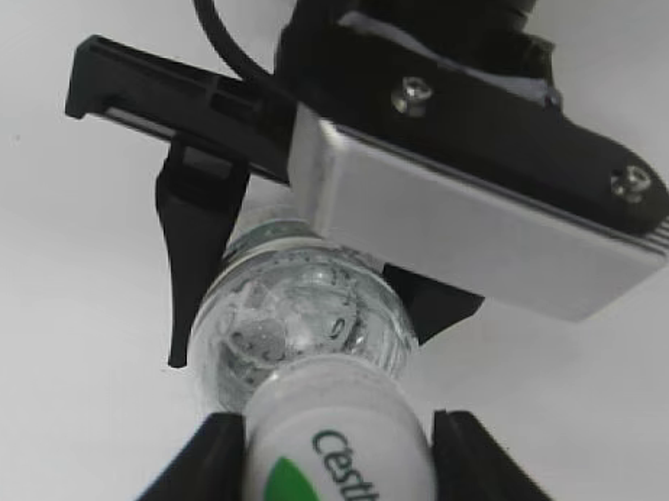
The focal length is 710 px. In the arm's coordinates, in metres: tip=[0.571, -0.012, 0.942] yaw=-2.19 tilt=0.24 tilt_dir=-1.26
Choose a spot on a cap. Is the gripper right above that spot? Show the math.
Cap: at (338, 487)
Where the gripper would land: (341, 465)
Offset right in the picture ~ -0.003 m
Offset up in the picture ~ 0.004 m
Picture right, in the arm's axes = (cos(yaw), sin(yaw)) = (cos(-2.19), sin(-2.19)) = (-0.580, -0.814)
Picture up, in the arm's axes = (-sin(yaw), cos(yaw)) = (0.814, -0.580)
Move = offset right * picture right + offset up * picture up = -0.003 * (-0.580, -0.814) + 0.004 * (0.814, -0.580) = (0.005, 0.000) m
New position = tip + move = (0.571, -0.012) + (0.005, 0.000) = (0.576, -0.012) m
Distance to move = sqrt(0.005**2 + 0.000**2) = 0.005 m
Lined up (within 0.02 m)? 0.005 < 0.02, so yes
